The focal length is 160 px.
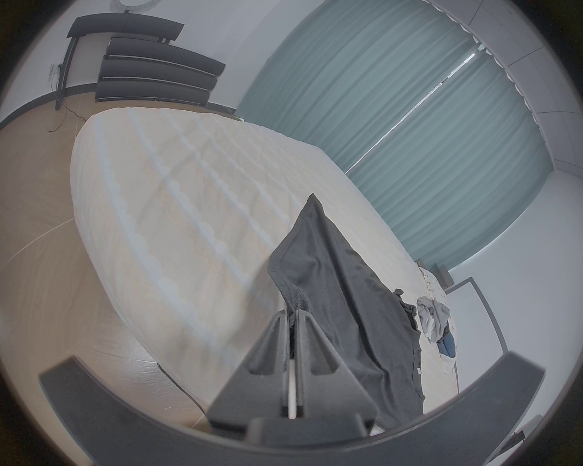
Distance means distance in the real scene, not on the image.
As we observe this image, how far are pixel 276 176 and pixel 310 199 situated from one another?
10.6cm

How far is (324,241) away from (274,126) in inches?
72.73

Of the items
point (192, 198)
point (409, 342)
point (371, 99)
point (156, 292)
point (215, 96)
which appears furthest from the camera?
point (215, 96)

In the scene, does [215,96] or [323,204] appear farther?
[215,96]

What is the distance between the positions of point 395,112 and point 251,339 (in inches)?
73.37

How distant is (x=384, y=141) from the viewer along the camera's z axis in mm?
1240

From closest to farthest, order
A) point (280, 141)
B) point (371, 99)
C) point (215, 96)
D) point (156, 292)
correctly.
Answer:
point (156, 292) < point (280, 141) < point (371, 99) < point (215, 96)

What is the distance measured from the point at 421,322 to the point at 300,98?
2106 millimetres

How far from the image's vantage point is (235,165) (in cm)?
30.6

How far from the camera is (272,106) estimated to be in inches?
60.79

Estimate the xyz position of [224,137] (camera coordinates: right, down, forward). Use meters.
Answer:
(-0.169, -0.245, 0.347)

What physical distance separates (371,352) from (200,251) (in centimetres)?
31.1

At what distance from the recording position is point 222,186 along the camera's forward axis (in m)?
0.246

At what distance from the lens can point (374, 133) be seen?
1.247 metres

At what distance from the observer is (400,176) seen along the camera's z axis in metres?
1.301

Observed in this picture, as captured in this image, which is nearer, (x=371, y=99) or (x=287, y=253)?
(x=287, y=253)

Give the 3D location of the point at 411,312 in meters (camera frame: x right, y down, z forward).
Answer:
(0.393, 0.259, 0.402)

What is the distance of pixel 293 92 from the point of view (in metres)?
1.382

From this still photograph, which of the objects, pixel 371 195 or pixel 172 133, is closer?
pixel 172 133

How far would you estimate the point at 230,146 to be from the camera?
1.114 ft

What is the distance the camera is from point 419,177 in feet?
4.000

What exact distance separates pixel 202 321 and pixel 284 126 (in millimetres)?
1958

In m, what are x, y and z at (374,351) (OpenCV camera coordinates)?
(0.149, 0.211, 0.218)
